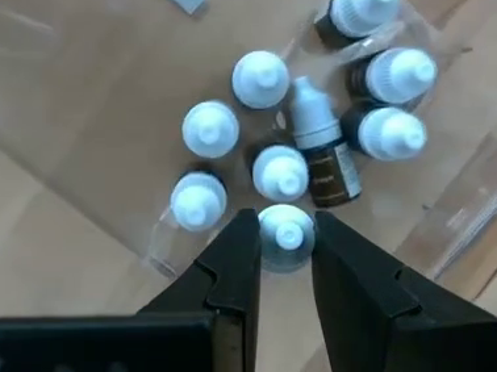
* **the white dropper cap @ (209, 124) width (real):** 1.8 cm
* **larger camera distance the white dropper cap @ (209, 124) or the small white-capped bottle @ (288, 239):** The white dropper cap
